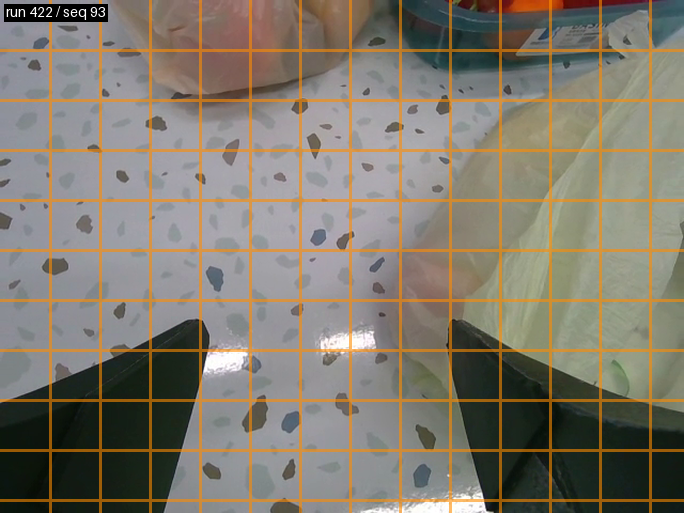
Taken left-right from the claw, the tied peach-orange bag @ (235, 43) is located 3 inches to the left.
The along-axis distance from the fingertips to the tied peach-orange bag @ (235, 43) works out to 10 inches.
